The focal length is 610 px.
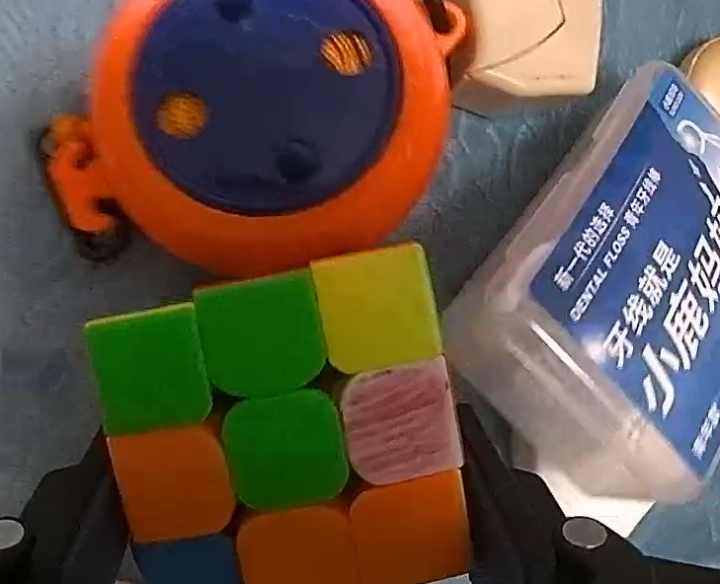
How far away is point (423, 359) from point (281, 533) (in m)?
0.034

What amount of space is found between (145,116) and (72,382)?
7.3 centimetres

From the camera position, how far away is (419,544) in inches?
3.44

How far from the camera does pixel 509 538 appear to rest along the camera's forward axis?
78mm

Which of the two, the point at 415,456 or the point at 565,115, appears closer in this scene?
the point at 415,456

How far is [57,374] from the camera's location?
133mm

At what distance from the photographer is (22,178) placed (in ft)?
0.425

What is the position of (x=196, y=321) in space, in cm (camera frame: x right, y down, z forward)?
(-2.3, 0.4, 8.5)

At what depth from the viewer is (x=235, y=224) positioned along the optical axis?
10.0 centimetres

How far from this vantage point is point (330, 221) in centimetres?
10.2

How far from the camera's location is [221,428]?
8.6cm

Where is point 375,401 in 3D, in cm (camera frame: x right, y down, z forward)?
(0.2, 1.6, 8.7)

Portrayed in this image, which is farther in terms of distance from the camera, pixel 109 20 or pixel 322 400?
pixel 109 20

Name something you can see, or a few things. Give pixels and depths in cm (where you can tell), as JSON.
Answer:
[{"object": "dental floss box", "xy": [633, 312]}, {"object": "multicoloured puzzle cube", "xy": [278, 430], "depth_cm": 8.6}]

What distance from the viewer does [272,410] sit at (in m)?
0.085

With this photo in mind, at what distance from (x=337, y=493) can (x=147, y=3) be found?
8.8 cm

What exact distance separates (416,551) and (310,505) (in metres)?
0.018
